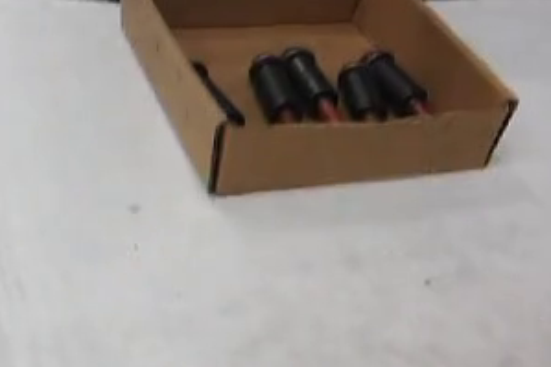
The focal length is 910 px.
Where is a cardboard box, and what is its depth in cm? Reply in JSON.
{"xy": [349, 165], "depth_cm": 41.8}
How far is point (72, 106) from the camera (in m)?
0.434
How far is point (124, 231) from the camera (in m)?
0.373
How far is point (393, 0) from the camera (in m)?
0.514
